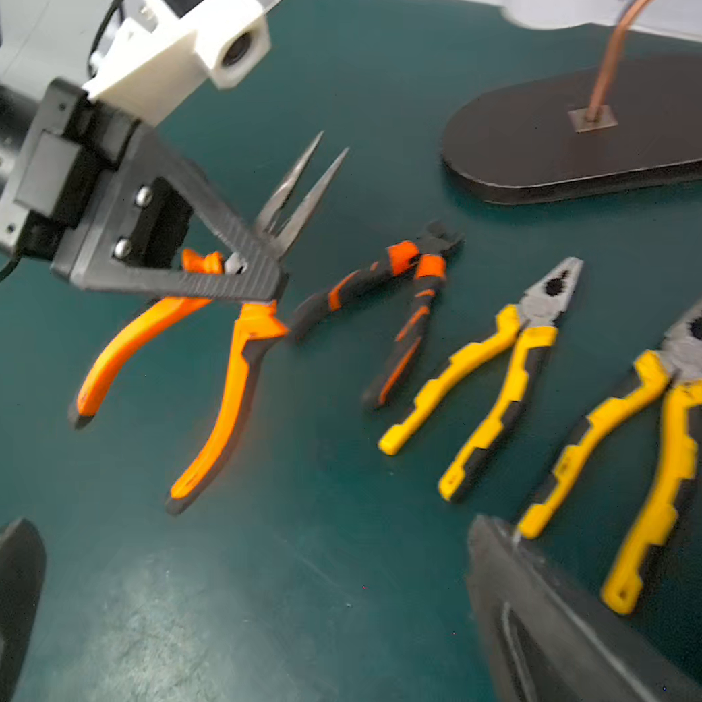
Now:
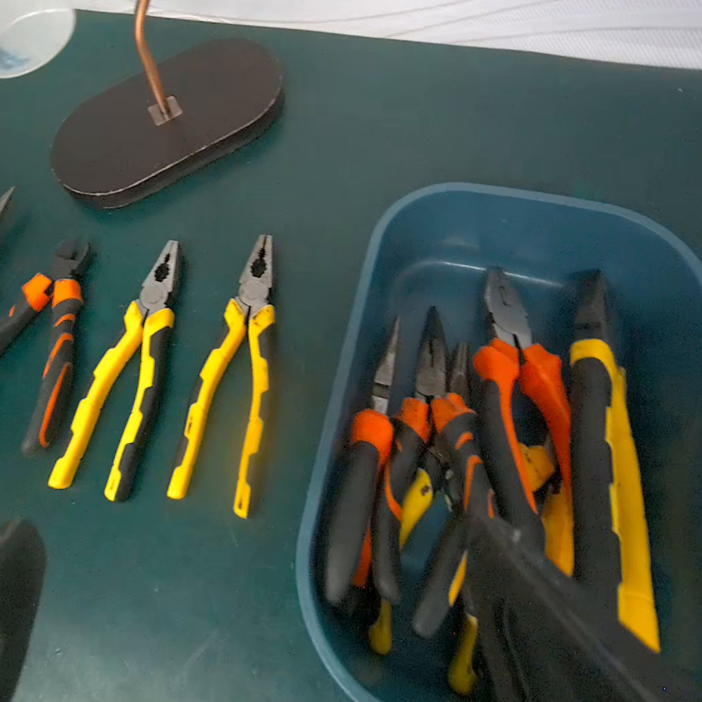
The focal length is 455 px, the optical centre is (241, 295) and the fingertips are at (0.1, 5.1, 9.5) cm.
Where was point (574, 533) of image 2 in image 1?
out of view
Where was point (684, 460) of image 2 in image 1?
out of view
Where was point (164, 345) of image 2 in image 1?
[538, 363]
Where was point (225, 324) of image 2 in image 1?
[635, 375]
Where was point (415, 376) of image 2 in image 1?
out of view
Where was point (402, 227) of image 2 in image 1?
out of view
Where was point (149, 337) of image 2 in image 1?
[525, 349]
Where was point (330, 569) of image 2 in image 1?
out of view
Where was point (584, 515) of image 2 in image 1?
out of view
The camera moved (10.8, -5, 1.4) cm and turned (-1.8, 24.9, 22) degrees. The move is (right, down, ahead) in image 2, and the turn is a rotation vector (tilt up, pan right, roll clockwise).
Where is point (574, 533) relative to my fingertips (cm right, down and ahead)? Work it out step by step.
Match in image 1: out of view, so can't triangulate
Depth by eye ≈ 20.9 cm
Right of the camera ≈ 15.3 cm
Down from the camera ≈ 10.3 cm
From the fingertips = (right, down, depth) − fingertips = (15.3, 10.3, 20.9) − (0.1, 5.1, 9.5) = (15.2, 5.2, 11.4) cm
Between the fingers? no
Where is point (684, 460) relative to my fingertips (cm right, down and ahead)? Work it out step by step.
Match in image 1: out of view, so can't triangulate
Depth by eye ≈ 22.0 cm
Right of the camera ≈ 21.5 cm
Down from the camera ≈ 7.5 cm
From the fingertips = (right, down, depth) − fingertips = (21.5, 7.5, 22.0) − (0.1, 5.1, 9.5) = (21.4, 2.4, 12.5) cm
Between the fingers? no
